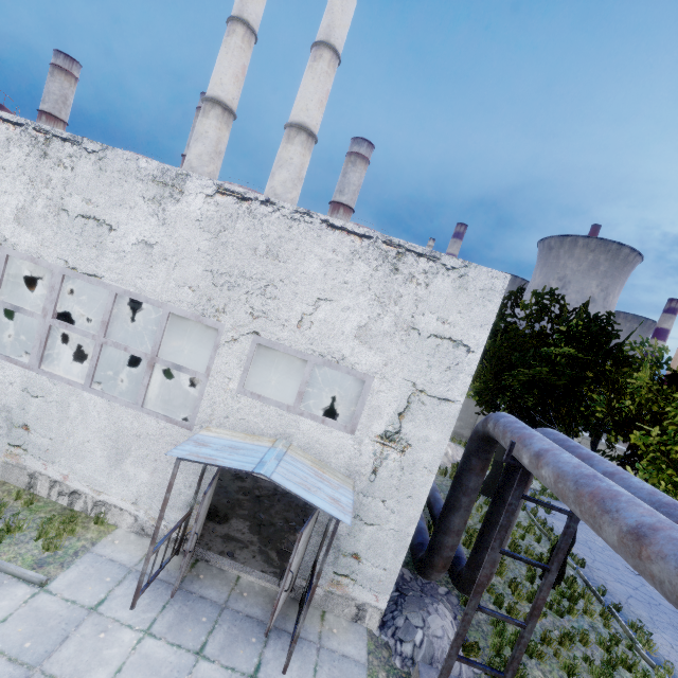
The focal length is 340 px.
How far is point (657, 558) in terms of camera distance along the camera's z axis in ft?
9.52

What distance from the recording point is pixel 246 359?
23.9 ft

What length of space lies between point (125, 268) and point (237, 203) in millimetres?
2853

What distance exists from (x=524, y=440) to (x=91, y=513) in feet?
30.4

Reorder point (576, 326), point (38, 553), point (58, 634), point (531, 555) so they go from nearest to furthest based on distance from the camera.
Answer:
point (58, 634), point (38, 553), point (576, 326), point (531, 555)

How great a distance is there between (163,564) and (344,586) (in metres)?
3.80

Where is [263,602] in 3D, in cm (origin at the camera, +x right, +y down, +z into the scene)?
(-158, 550, 709)

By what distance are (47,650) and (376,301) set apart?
775 centimetres

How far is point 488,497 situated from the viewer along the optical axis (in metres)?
16.5

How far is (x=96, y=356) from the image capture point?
24.8 feet

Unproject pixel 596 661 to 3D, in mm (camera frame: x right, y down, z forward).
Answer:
(6504, 8133, 8547)

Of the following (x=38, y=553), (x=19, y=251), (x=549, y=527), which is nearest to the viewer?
(x=38, y=553)

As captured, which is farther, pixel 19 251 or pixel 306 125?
pixel 306 125

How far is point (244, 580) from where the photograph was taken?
24.5 feet

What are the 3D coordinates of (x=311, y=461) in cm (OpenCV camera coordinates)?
(-55, 250, 694)

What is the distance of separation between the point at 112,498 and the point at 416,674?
716 cm

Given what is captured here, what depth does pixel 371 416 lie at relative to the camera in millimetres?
7062

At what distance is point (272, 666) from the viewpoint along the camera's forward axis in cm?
594

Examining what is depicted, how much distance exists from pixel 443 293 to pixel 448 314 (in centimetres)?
42

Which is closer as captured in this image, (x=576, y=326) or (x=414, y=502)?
(x=414, y=502)

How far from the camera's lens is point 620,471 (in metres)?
4.89

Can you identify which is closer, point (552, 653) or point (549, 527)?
point (552, 653)

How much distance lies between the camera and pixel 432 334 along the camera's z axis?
270 inches
